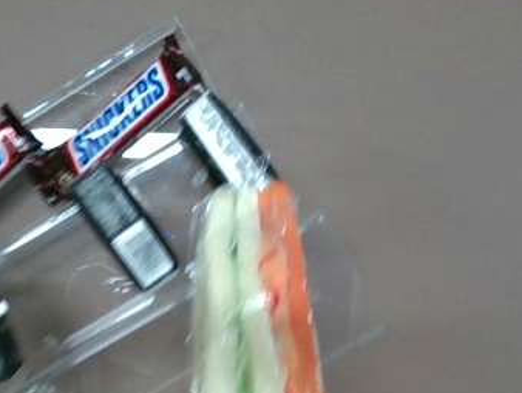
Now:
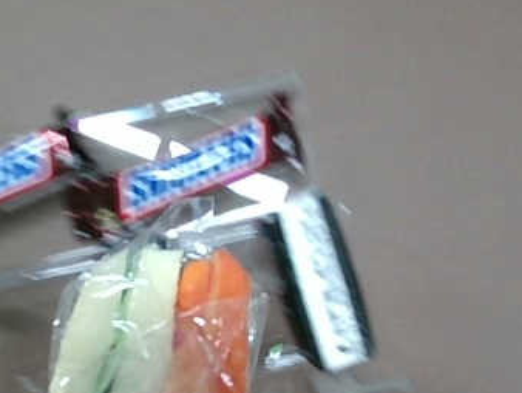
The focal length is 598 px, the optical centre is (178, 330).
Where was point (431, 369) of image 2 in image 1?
[365, 218]
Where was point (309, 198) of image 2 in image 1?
[204, 101]
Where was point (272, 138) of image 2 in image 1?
[175, 75]
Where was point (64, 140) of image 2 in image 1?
[12, 131]
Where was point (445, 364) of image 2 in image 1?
[375, 211]
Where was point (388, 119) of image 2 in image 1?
[264, 30]
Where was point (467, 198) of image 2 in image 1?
[347, 72]
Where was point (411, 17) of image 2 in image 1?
out of view
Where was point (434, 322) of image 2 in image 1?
[355, 180]
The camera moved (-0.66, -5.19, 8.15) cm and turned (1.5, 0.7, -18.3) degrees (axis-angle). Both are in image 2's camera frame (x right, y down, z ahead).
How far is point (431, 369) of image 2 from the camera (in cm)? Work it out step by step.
In image 1: (365, 218)
Lens distortion: small
Without the rotation = (365, 218) rotated by (-1.5, -0.7, 18.3) degrees = (380, 297)
Parallax in y = 297 − 369 = -72 px
Pixels from centre = 297 − 330 = -33 px
Depth = (focal length × move down − pixels from centre × move ahead) ÷ parallax = (598 × (-5.19) − (-33) × 8.15) ÷ (-72) = (-3103.62 − (-268.95)) ÷ (-72) = -2834.67 ÷ (-72) = 39.4 cm
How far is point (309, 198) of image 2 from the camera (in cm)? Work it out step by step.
In image 1: (204, 101)
Lens distortion: small
Without the rotation = (204, 101) rotated by (-1.5, -0.7, 18.3) degrees = (264, 137)
Parallax in y = 137 − 198 = -61 px
Pixels from centre = 137 − 330 = -193 px
Depth = (focal length × move down − pixels from centre × move ahead) ÷ parallax = (598 × (-5.19) − (-193) × 8.15) ÷ (-61) = (-3103.62 − (-1572.95)) ÷ (-61) = -1530.67 ÷ (-61) = 25.1 cm
